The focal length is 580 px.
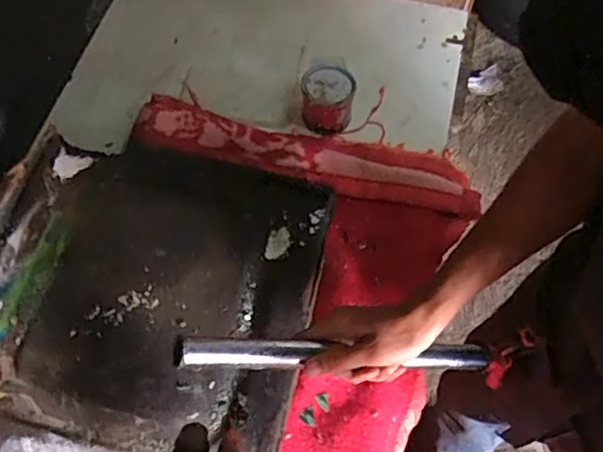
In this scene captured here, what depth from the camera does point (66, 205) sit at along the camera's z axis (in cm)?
67.3

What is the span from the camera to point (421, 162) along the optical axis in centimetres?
78.3

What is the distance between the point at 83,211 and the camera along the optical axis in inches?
26.59

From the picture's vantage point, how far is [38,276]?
63.3 cm

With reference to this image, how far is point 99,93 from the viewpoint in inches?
33.06

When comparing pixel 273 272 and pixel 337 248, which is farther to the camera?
pixel 337 248

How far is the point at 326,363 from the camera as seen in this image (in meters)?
0.50

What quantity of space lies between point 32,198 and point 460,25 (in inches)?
26.71

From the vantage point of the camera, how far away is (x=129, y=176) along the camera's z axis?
0.71m

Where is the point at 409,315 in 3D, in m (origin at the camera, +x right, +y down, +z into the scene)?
(0.096, 0.080, 0.515)

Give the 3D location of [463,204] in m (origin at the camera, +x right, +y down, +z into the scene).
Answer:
(0.213, -0.028, 0.756)

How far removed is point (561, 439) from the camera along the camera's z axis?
0.55 m

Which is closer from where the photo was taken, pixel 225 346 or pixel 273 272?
pixel 225 346

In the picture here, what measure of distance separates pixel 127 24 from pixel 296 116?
0.987ft

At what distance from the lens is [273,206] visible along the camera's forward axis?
2.291ft

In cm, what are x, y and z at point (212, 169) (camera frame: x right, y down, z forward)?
(-11.3, -7.1, 73.1)

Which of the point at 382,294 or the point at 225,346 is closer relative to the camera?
the point at 225,346

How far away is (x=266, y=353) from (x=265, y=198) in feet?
0.85

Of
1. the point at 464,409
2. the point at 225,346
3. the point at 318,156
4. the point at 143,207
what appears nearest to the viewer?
the point at 225,346

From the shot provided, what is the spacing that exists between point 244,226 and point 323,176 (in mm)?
133

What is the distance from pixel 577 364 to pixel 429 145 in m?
0.41

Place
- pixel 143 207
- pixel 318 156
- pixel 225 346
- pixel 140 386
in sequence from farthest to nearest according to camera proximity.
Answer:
1. pixel 318 156
2. pixel 143 207
3. pixel 140 386
4. pixel 225 346

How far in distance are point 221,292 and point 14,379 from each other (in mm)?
225
